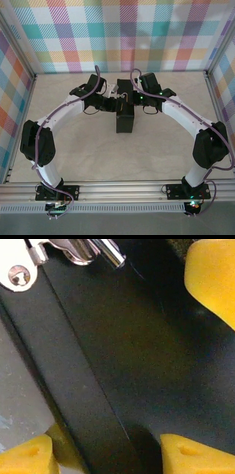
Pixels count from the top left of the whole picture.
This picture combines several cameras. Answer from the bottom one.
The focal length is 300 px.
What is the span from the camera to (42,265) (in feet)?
0.28

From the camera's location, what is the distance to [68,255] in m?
0.09

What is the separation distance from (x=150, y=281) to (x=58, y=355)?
0.04 meters

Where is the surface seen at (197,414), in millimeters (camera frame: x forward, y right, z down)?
(111, 29, 21)

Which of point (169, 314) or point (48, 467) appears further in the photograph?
point (169, 314)

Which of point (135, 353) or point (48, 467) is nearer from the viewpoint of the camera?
point (48, 467)

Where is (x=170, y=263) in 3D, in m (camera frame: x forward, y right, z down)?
(0.106, 0.019, -0.033)

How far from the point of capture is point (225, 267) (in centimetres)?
8.0

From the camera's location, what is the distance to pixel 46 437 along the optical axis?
8.8 cm

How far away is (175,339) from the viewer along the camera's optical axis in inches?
4.26

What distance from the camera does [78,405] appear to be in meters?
0.08

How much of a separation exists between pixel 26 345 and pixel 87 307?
2.3cm

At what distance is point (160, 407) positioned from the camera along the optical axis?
4.00 inches

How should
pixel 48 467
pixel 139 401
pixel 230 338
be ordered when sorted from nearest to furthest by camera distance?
pixel 48 467 → pixel 139 401 → pixel 230 338

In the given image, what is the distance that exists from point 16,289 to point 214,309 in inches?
2.27

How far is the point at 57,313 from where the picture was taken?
0.270ft

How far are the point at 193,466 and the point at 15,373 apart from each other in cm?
5.5

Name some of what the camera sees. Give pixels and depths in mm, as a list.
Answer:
- hasp [2,240]: 79 mm
